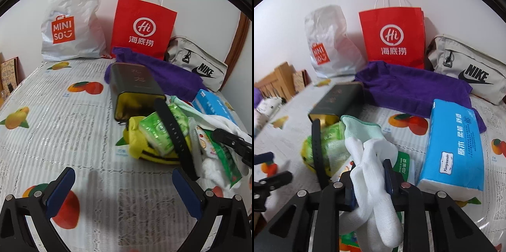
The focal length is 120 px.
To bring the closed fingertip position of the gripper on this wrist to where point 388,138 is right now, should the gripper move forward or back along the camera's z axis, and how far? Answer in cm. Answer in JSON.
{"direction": "forward", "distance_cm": 9.1}

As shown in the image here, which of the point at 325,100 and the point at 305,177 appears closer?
the point at 305,177

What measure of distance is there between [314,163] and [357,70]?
41.8 cm

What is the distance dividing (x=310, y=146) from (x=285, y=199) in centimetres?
11.7

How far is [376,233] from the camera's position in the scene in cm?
5.5

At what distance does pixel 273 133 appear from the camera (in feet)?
0.845

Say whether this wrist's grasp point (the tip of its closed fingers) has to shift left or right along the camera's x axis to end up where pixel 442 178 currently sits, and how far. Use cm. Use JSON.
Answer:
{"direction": "right", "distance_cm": 7.3}

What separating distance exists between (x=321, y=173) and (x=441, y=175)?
0.482 ft

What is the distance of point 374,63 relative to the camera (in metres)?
0.417

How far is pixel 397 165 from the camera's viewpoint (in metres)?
0.162

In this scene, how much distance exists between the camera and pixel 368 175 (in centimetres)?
8.5

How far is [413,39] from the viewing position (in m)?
0.322

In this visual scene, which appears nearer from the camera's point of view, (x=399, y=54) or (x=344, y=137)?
(x=344, y=137)

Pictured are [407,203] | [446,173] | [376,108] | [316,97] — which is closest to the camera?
[407,203]

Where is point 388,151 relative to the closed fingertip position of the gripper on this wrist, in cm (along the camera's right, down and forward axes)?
(1.8, -1.3, 0.9)

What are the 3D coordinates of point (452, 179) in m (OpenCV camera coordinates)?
(0.078, 0.055, 0.100)

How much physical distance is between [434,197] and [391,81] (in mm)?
354

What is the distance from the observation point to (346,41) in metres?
0.363

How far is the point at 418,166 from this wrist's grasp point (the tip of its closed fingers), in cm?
8.5

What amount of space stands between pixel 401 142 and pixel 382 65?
1.062 ft

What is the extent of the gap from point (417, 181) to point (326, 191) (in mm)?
134

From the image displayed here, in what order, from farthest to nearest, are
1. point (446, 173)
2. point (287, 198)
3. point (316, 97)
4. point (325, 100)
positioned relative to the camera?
point (316, 97) > point (325, 100) > point (287, 198) > point (446, 173)

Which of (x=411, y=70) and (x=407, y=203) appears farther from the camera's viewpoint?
(x=411, y=70)

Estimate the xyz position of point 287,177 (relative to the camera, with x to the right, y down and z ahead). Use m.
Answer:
(-0.122, 0.068, 0.112)

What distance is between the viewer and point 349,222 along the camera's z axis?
0.058 m

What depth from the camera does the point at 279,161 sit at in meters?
0.189

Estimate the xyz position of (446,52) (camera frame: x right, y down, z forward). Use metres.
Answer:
(0.233, -0.254, 0.304)
